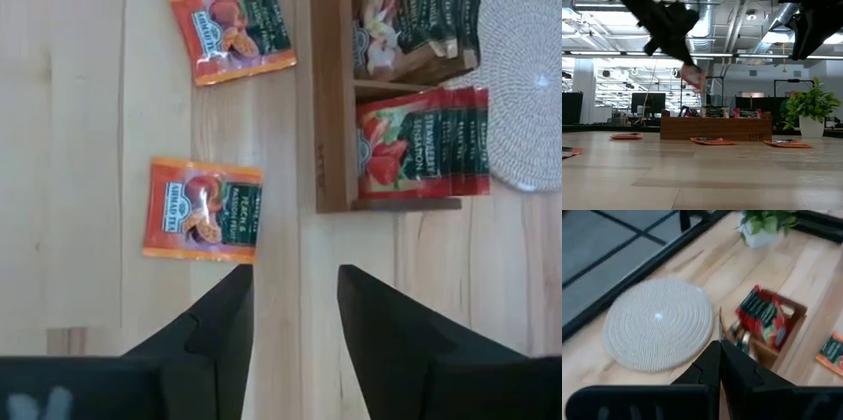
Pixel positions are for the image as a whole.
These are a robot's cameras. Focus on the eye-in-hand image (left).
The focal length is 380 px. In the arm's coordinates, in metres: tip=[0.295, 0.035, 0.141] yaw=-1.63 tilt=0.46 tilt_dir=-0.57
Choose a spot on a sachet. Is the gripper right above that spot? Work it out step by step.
Sachet: at (203, 209)
Spot straight below the gripper: (221, 249)
Error right in the image ≈ -0.013 m
Error up in the image ≈ 0.026 m
Image right, in the arm's axes = (cos(yaw), sin(yaw)) = (cos(-1.63), sin(-1.63)) = (-0.059, -0.998)
Image up, in the arm's axes = (-sin(yaw), cos(yaw)) = (0.998, -0.059)
Move = error right × image right + error up × image up = -0.013 × (-0.059, -0.998) + 0.026 × (0.998, -0.059) = (0.027, 0.011) m
Goal = tip + move = (0.295, 0.035) + (0.027, 0.011) = (0.322, 0.046) m
Length of the move = √(0.027² + 0.011²) = 0.029 m
Lined up (within 0.02 m)? 0.029 ≥ 0.02, so no
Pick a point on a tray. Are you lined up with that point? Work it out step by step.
Tray: at (327, 139)
Spot straight below the gripper: (221, 249)
Error right in the image ≈ 0.070 m
Error up in the image ≈ 0.074 m
Image right, in the arm's axes = (cos(yaw), sin(yaw)) = (cos(-1.63), sin(-1.63)) = (-0.059, -0.998)
Image up, in the arm's axes = (-sin(yaw), cos(yaw)) = (0.998, -0.059)
Move = error right × image right + error up × image up = 0.070 × (-0.059, -0.998) + 0.074 × (0.998, -0.059) = (0.070, -0.074) m
Goal = tip + move = (0.295, 0.035) + (0.070, -0.074) = (0.365, -0.039) m
Length of the move = √(0.070² + (-0.074)²) = 0.102 m
Lined up (within 0.02 m)? 0.102 ≥ 0.02, so no
